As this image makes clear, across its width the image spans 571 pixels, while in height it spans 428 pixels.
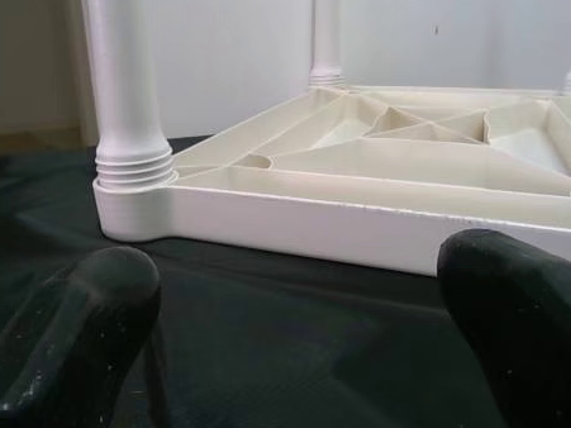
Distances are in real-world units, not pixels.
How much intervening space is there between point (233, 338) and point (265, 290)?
0.050m

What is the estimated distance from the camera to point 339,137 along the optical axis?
58.0 centimetres

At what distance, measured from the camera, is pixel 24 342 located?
6.3 cm

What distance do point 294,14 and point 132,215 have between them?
0.438 m

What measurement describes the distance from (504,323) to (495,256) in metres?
0.011

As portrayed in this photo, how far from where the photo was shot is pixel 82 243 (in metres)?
0.348

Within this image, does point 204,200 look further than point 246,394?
Yes

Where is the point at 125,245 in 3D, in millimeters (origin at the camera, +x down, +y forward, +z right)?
(21, 346, -108)

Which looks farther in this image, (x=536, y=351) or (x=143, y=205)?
(x=143, y=205)

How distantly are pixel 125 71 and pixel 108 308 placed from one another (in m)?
0.261

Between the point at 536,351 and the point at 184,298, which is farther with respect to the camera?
the point at 184,298

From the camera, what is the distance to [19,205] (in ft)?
1.376

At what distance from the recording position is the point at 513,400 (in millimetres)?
81

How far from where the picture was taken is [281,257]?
333 millimetres

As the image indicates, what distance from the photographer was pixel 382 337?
0.836 feet

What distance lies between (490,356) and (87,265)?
67 mm

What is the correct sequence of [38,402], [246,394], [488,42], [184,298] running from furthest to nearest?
[488,42] > [184,298] > [246,394] > [38,402]

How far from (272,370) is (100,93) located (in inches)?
7.83

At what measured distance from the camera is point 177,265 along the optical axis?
323 millimetres

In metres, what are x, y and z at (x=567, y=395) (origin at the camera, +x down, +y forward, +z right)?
(0.023, 0.069, 0.036)

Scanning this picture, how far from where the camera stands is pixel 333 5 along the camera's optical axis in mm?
666

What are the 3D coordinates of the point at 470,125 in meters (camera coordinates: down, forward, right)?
(-0.092, 0.552, 0.193)

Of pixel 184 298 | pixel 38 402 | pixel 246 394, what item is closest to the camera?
pixel 38 402
